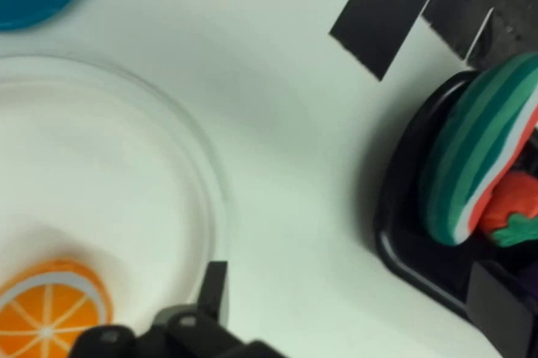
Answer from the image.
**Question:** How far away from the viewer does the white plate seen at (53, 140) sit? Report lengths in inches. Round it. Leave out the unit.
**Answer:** 9

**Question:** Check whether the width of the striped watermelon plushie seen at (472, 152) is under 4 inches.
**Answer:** yes

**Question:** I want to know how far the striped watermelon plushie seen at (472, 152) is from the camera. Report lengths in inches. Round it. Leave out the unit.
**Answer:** 10

